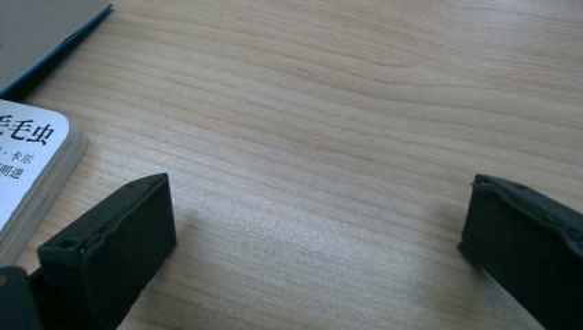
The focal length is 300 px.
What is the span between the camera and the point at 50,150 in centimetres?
9.8

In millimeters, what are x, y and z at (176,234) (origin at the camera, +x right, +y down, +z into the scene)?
(-37, 23, 97)

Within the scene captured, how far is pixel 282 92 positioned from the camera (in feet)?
0.40

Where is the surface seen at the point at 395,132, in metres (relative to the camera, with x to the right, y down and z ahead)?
(0.040, -0.012, 0.113)

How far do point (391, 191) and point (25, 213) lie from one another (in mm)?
118

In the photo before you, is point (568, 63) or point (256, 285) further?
point (568, 63)

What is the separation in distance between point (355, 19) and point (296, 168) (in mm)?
83

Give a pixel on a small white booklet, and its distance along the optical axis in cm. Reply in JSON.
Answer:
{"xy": [30, 165], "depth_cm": 9.6}

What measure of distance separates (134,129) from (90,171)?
0.02 m

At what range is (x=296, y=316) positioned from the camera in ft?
0.28

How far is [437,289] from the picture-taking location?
8.9cm

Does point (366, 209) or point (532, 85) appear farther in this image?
point (532, 85)

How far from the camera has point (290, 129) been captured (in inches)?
4.50

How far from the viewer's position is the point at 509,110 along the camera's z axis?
11.7 cm

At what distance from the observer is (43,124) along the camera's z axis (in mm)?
103

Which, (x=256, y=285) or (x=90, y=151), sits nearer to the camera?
(x=256, y=285)

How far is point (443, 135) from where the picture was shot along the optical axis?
11.3cm

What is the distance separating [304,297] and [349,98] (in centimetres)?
7.6
